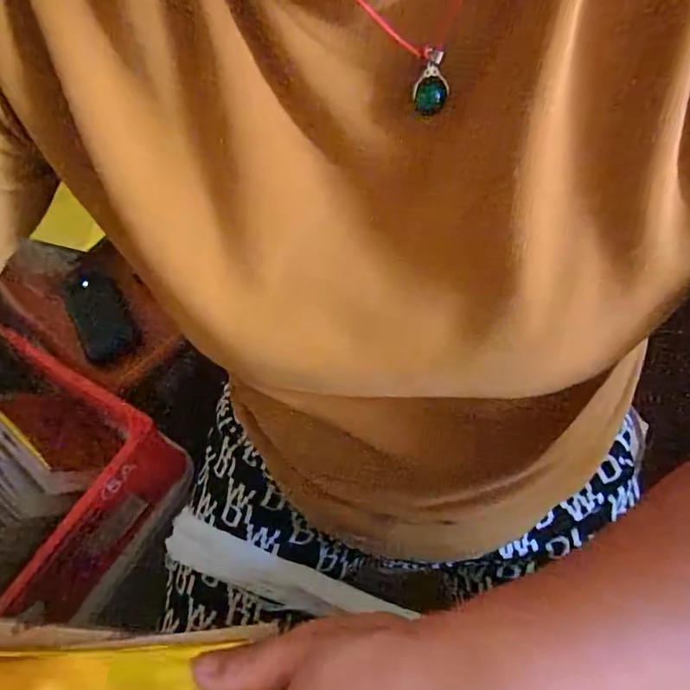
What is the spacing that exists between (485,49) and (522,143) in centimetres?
2.9

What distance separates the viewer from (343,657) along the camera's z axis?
0.688ft

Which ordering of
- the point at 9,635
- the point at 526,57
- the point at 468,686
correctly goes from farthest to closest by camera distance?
the point at 9,635, the point at 468,686, the point at 526,57

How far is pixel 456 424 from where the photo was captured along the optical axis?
316mm

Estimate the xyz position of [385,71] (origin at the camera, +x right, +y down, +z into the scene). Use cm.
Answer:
(1.3, -8.7, 16.3)

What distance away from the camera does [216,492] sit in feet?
1.617

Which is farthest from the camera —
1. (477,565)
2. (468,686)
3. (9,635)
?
(477,565)

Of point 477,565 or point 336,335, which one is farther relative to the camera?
point 477,565

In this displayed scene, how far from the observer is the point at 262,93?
17.5 centimetres

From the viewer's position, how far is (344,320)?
21.3 centimetres

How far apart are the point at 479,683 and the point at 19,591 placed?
22.15 inches

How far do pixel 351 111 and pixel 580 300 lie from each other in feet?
0.340

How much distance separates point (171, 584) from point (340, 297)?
432mm

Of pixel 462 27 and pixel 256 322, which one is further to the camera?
pixel 256 322

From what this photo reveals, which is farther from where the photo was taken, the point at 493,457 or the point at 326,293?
the point at 493,457

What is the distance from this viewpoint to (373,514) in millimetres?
364

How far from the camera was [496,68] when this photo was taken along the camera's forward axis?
15.3 cm

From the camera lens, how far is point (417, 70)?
0.161m

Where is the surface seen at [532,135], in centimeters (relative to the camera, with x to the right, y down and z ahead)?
(5.8, -6.5, 15.8)

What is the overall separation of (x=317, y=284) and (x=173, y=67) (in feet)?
0.296

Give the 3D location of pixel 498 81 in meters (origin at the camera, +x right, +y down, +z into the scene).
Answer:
(0.046, -0.079, 0.154)

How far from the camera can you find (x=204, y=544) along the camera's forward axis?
1.622 ft
